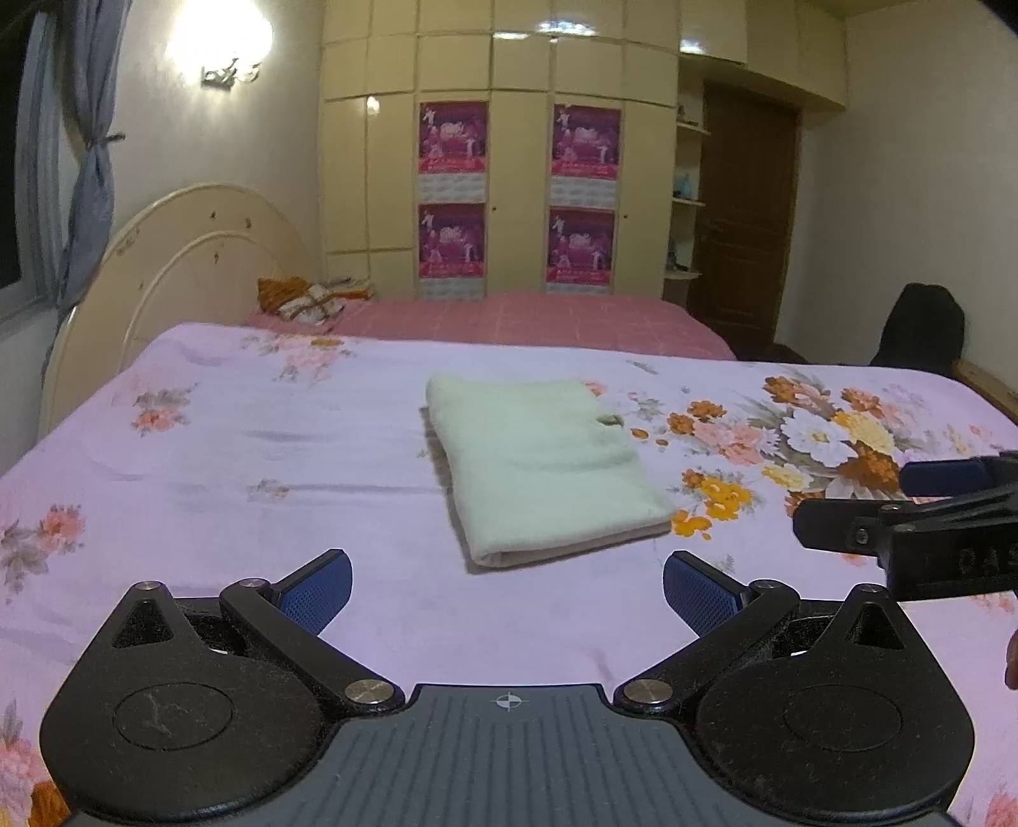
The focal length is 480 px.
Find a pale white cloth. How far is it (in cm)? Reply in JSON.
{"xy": [546, 481], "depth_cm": 42.4}
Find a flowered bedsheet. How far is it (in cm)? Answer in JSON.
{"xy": [242, 451], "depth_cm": 48.0}
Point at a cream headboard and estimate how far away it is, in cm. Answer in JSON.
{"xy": [192, 259], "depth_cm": 130.0}
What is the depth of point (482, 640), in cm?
30.7
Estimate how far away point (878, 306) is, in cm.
230.1
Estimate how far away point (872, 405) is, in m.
0.655
